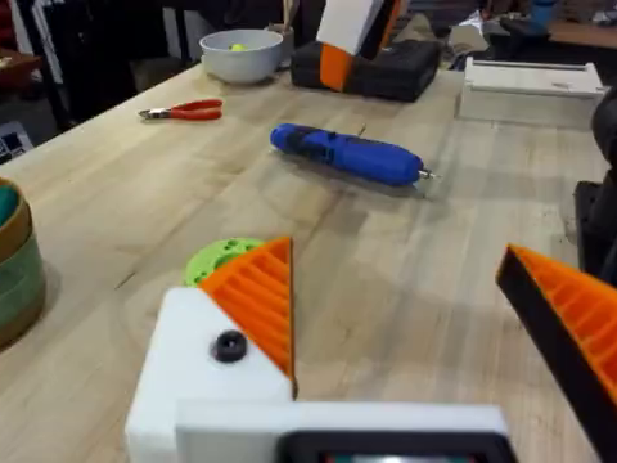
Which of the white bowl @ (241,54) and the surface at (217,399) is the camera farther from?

the white bowl @ (241,54)

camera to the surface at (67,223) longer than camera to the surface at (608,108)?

yes

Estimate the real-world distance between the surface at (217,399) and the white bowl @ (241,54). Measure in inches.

~30 inches

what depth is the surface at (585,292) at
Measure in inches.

~7 inches

